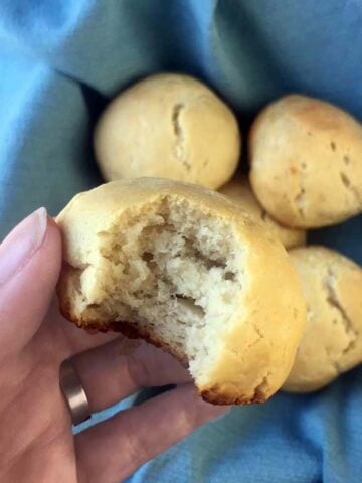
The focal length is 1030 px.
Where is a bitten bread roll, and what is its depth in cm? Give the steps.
Location: (184, 283)
Edge pixels: (67, 206), (293, 355)
Apparent span = sqrt((293 - 67)^2 + (355 - 206)^2) = 271 px
Actual span: about 7.0 cm
Depth = focal length * actual span / apparent span = 1030 * 7.0 / 271 = 26.6 cm
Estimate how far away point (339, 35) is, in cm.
36.4
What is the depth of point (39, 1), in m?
0.355
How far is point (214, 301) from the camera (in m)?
0.266
